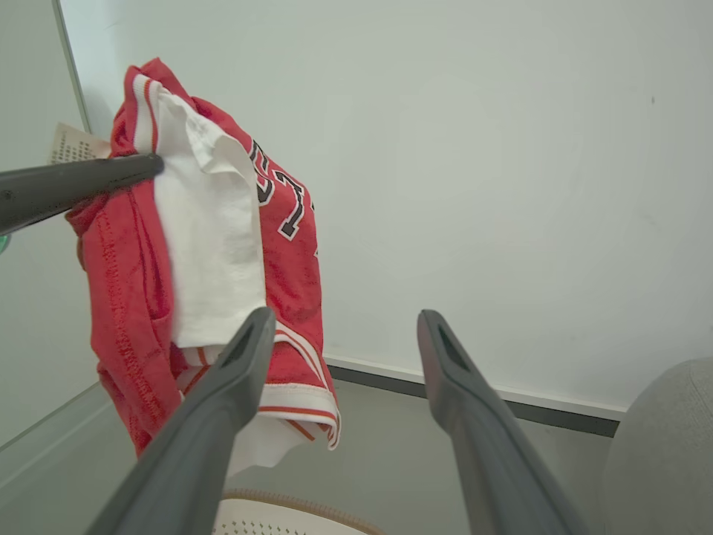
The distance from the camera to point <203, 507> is 60mm.
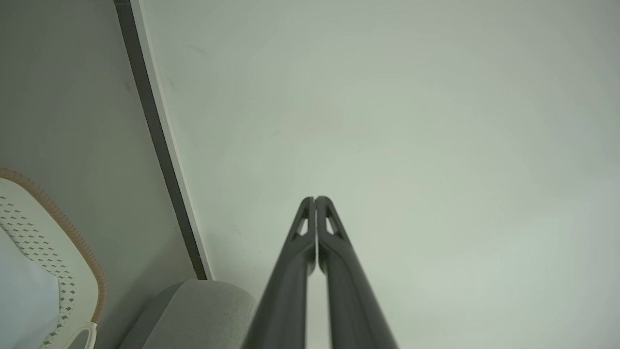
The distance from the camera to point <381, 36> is 553mm.
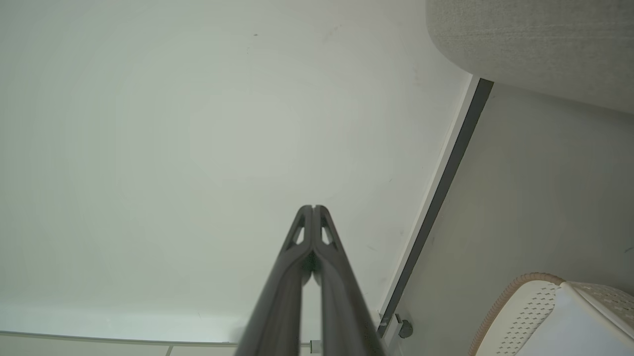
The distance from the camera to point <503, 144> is 578mm.
